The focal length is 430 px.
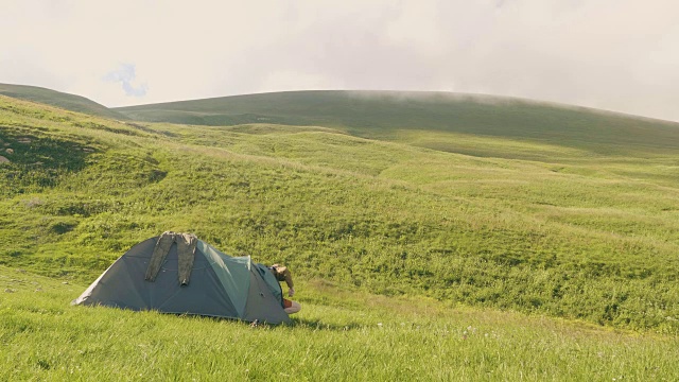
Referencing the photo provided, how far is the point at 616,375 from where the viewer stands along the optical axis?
503 cm

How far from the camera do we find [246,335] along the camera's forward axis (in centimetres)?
757

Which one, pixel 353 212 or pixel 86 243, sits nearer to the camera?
pixel 86 243

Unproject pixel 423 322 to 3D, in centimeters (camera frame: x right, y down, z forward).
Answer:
(224, 348, 1138)

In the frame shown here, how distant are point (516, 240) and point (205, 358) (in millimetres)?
29345

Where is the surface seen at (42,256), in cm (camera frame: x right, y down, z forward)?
(-1572, 346, 2267)

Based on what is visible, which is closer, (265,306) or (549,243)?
(265,306)

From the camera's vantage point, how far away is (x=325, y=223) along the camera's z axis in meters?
31.3

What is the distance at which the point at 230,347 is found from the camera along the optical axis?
578 centimetres

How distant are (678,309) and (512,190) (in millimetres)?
34838

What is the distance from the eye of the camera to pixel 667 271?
2695 centimetres

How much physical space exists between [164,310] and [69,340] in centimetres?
655

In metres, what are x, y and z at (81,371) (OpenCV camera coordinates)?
(-2.58, 1.81, 4.27)

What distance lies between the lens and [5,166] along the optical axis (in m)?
33.9

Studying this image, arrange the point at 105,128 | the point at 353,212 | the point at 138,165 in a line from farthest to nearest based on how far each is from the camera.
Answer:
1. the point at 105,128
2. the point at 138,165
3. the point at 353,212

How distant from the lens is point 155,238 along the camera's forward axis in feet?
45.3

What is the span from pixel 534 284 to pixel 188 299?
63.9 ft

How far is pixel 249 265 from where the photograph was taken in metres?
13.5

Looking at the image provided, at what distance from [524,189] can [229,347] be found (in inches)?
2272

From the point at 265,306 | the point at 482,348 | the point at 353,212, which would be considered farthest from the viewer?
the point at 353,212

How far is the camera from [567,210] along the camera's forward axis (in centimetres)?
4584

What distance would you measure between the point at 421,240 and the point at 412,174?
4176 centimetres

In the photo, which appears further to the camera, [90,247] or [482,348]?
[90,247]
